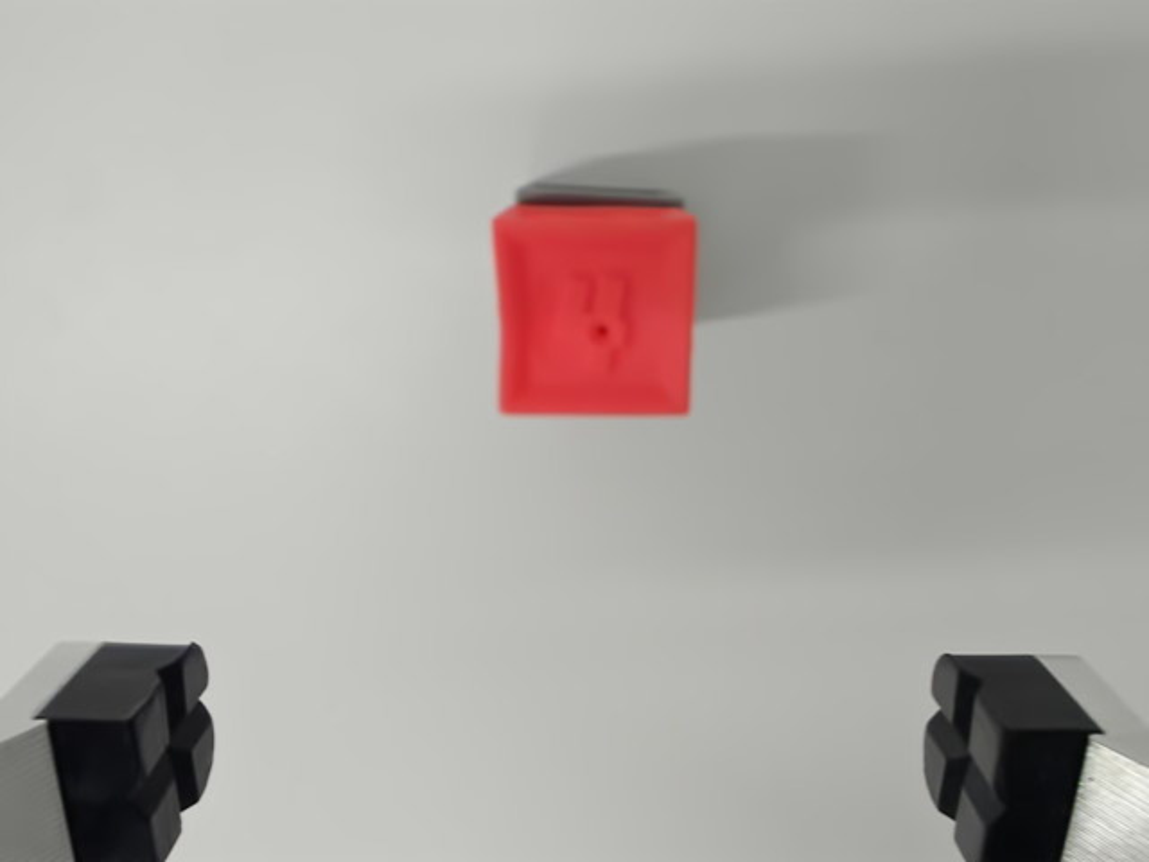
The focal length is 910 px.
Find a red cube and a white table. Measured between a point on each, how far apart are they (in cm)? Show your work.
Red cube: at (595, 313), depth ~ 24.9 cm
White table: at (270, 449), depth ~ 36.9 cm
Offset across the image ~ 13.6 cm
Depth offset = 36.9 - 24.9 = 12.0 cm
Total distance = sqrt(offset across the image**2 + depth offset**2) = sqrt(13.6**2 + 12.0**2) = 18.1 cm
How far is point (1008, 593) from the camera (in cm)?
38.4
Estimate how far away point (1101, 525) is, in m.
0.375
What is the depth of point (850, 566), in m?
0.381
